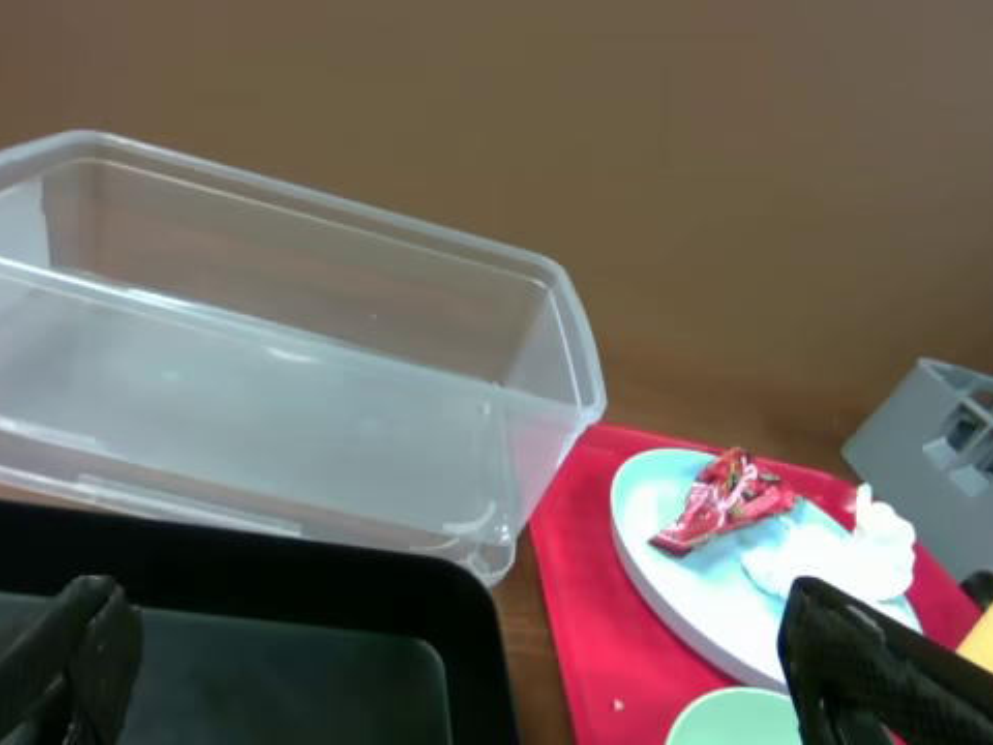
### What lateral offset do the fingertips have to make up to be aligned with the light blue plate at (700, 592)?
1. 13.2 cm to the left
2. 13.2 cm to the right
2.

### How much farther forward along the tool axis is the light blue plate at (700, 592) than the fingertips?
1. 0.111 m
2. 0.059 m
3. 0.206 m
3.

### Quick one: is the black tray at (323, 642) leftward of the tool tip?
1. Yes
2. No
1.

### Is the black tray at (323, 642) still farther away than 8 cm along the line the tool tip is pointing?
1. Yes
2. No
1.

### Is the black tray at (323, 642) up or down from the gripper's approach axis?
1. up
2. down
2.

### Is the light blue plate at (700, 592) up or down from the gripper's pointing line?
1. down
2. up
1.

